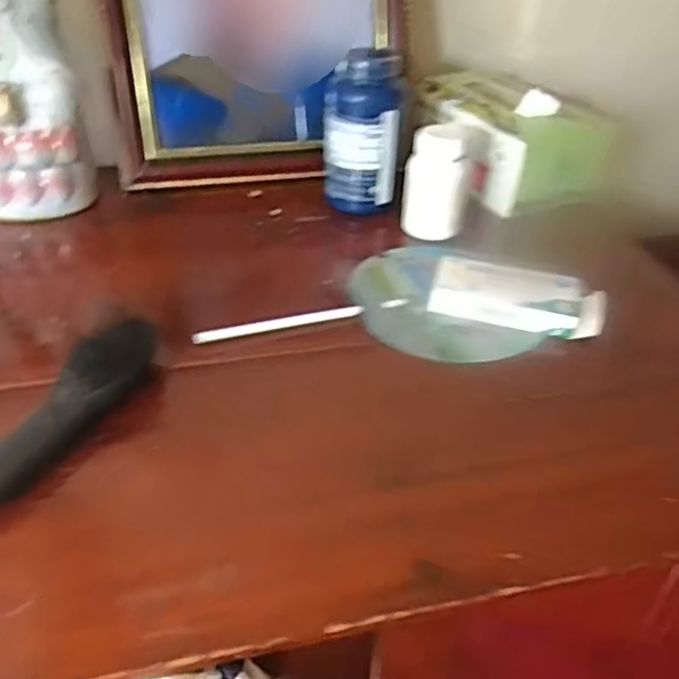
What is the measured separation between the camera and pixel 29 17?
0.57 metres

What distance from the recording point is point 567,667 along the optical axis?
45.24 inches

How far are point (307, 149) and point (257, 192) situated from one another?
8.0cm

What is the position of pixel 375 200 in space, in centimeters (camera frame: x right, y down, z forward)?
(3.6, -14.2, 66.0)

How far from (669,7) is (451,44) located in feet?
0.99

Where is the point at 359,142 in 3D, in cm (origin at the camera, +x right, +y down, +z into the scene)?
(1.9, -19.3, 63.0)

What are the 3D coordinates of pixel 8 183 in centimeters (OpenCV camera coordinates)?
(-32.3, -15.3, 62.6)

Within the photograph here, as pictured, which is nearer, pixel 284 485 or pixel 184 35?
pixel 284 485

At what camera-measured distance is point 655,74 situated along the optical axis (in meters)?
0.90

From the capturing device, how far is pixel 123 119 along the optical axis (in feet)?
2.27

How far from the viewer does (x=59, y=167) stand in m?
0.63

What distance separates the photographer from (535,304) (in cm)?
51.3

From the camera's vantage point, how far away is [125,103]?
0.68 meters

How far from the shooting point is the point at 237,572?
0.34 m

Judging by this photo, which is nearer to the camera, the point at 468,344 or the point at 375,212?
the point at 468,344

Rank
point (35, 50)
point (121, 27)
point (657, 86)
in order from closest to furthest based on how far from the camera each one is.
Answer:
point (35, 50)
point (121, 27)
point (657, 86)

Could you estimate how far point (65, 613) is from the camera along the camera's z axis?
1.058ft

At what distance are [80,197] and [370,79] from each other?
31.8cm

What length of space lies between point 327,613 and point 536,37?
80.2 centimetres

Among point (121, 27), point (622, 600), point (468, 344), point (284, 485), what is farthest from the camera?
point (622, 600)

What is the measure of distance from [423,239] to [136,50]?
355mm

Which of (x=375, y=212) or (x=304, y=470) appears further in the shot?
(x=375, y=212)

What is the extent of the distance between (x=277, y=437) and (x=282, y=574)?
94 mm
